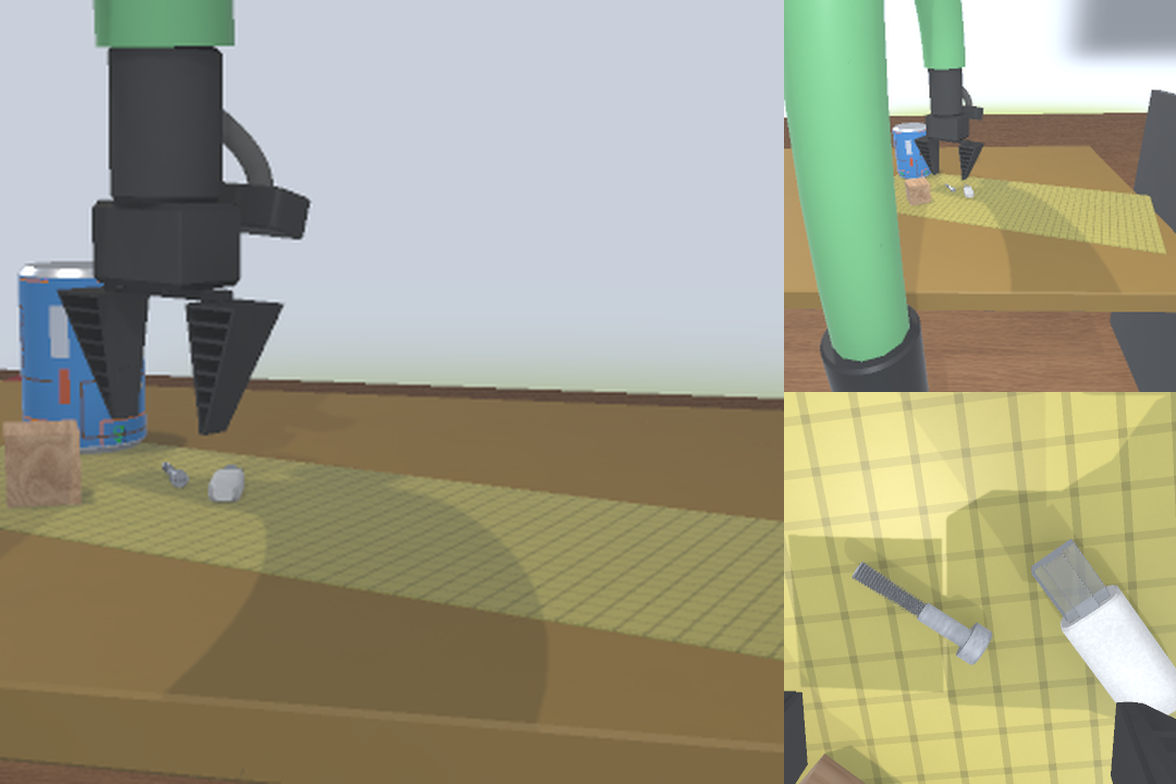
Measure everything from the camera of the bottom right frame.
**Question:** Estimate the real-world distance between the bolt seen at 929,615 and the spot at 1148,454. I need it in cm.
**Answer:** 6.3 cm

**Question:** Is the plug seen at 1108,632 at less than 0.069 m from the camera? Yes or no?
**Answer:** No

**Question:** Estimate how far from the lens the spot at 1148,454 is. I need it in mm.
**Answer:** 127 mm

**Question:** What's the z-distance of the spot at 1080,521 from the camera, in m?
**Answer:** 0.132 m

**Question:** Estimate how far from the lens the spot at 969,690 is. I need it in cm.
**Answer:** 14.5 cm

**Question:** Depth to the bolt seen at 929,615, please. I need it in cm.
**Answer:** 13.3 cm

